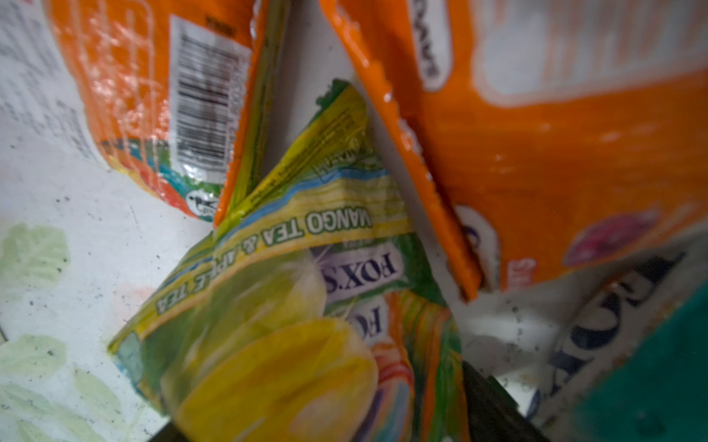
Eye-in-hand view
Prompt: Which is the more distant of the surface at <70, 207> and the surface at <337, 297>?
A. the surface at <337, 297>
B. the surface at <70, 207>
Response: B

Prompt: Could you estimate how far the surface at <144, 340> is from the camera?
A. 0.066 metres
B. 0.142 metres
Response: A

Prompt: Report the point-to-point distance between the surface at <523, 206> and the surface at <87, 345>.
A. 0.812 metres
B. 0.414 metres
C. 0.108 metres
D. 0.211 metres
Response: D

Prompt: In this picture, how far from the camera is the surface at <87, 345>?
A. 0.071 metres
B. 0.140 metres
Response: B

